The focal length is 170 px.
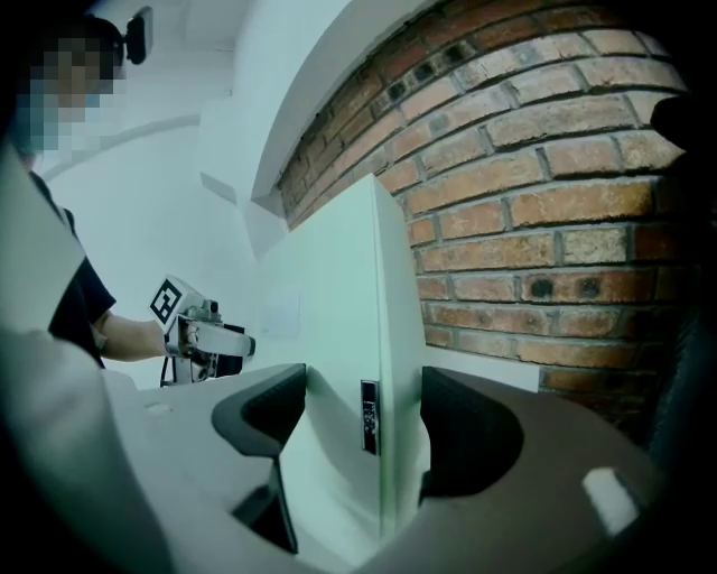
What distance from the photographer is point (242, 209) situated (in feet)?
2.21

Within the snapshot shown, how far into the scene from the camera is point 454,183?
233mm

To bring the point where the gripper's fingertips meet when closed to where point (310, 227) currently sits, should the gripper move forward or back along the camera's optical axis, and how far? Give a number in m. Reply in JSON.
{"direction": "forward", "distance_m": 0.042}

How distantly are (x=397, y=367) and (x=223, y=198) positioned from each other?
3.313 feet

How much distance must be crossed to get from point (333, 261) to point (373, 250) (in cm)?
3.3

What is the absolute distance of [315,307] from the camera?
12.5cm

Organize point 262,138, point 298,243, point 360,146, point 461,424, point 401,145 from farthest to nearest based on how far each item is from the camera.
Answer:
point 262,138
point 360,146
point 401,145
point 298,243
point 461,424

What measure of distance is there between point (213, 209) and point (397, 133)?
2.817 ft

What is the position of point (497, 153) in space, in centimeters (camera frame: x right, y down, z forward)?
(19.5, -18.8, 16.7)

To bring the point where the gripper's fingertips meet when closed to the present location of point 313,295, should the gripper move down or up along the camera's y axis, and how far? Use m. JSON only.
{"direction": "up", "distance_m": 0.044}

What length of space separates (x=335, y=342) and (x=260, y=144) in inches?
24.79

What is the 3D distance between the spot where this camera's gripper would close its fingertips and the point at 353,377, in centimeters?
1.0

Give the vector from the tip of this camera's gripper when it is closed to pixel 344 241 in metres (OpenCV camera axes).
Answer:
(-0.006, -0.084, 0.017)

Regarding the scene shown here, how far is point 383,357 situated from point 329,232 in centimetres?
10.1

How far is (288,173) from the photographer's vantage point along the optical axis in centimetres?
61.8

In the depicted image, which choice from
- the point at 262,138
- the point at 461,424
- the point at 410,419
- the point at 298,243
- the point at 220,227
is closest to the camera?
the point at 461,424

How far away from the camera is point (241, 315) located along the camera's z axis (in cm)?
67.1

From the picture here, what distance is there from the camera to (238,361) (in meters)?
0.20

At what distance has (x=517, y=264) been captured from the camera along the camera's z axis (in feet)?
0.66

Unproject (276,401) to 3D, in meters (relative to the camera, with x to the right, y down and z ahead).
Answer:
(-0.048, 0.066, 0.078)

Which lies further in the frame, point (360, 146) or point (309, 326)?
point (360, 146)

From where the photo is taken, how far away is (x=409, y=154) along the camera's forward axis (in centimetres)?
26.6

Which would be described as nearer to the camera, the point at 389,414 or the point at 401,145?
the point at 389,414

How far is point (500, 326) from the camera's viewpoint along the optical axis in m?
0.25

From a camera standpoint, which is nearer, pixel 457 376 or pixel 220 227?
pixel 457 376

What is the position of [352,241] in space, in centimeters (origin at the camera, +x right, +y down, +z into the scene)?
(-0.7, -3.0, 11.9)

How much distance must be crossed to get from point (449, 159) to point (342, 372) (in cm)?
32.6
